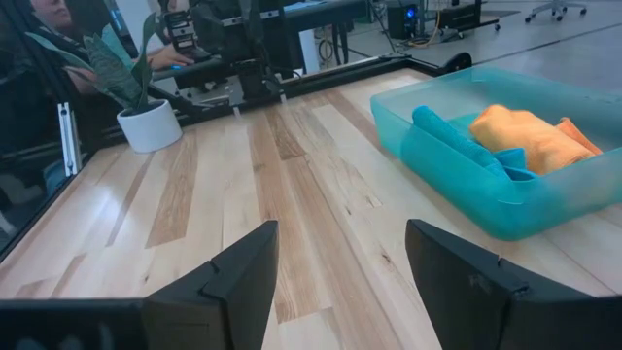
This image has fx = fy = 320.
> Under 10 inches from the camera, the spot at [423, 126]? Reply YES or NO.
NO
> Taking depth into account, what's the distance between the spot at [331, 39] and the spot at [247, 24]?
Approx. 47.1 inches
> From the camera's point of view, which is nearer: the spot at [304, 256] or the spot at [247, 24]?
The spot at [304, 256]
> What distance is the spot at [320, 186] from the camera at?
Approx. 15.3 inches
